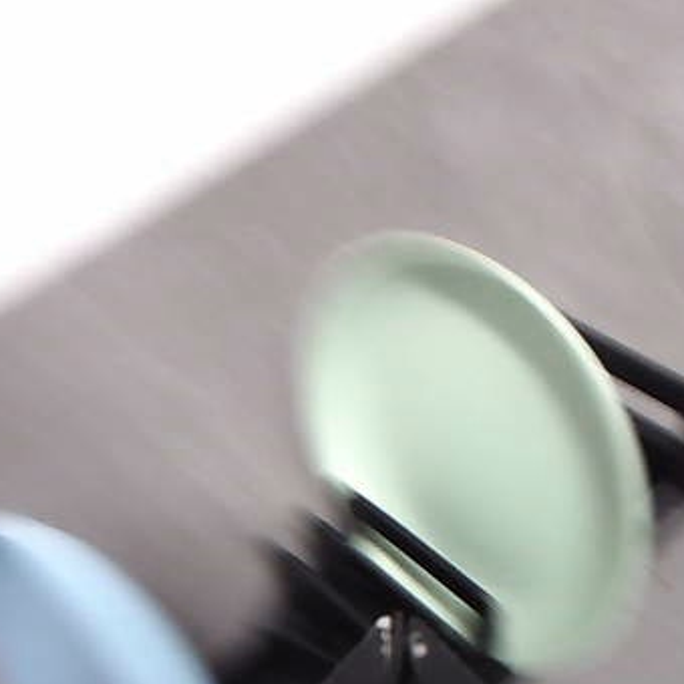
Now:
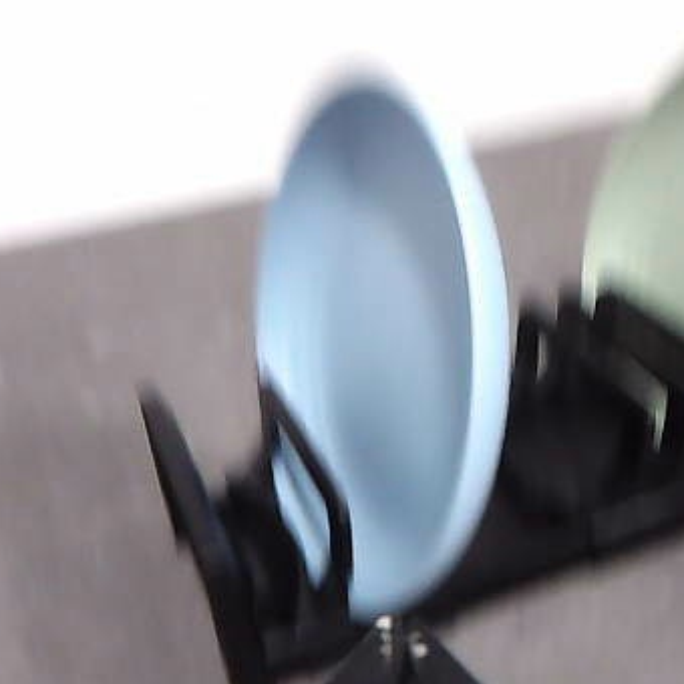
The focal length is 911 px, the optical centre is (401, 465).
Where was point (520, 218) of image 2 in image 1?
[246, 323]
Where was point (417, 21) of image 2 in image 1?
[69, 112]
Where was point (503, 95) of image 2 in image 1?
[191, 150]
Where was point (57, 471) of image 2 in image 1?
out of view
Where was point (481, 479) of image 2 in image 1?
out of view
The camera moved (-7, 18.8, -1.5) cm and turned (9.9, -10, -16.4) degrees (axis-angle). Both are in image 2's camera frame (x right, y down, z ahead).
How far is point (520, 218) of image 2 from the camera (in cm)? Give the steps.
In image 1: (246, 323)
Lens distortion: small
Without the rotation = (246, 323) rotated by (-9.9, 10, 16.4) degrees = (429, 466)
Shift in y = 466 - 218 = 248 px
Pixels from centre = 466 - 465 = 1 px
Depth = (focal length * move down - pixels from centre * move ahead) / shift = (911 * 18.8 - 1 * (-1.5)) / 248 = (17126.8 - (-1.5)) / 248 = 17128.3 / 248 = 69.1 cm
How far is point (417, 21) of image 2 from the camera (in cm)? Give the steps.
In image 1: (69, 112)
Lens distortion: small
Without the rotation = (69, 112) rotated by (-9.9, 10, 16.4) degrees = (331, 242)
Shift in y = 242 - 21 = 221 px
Pixels from centre = 242 - 465 = -223 px
Depth = (focal length * move down - pixels from centre * move ahead) / shift = (911 * 18.8 - (-223) * (-1.5)) / 221 = (17126.8 - 334.5) / 221 = 16792.3 / 221 = 76.0 cm
